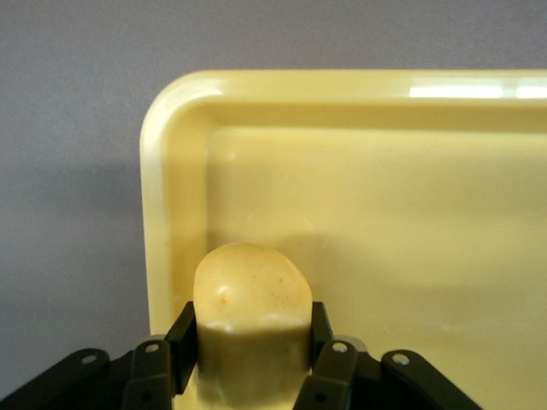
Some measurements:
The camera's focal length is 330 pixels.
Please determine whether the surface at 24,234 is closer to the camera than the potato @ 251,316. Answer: No
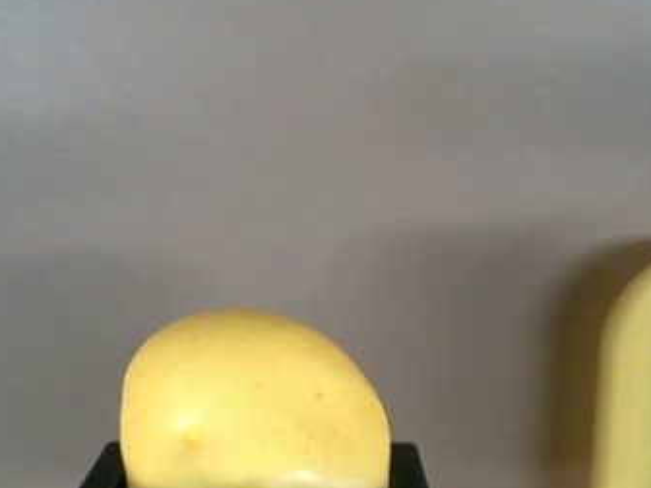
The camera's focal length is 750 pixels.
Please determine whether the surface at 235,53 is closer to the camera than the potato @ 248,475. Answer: No
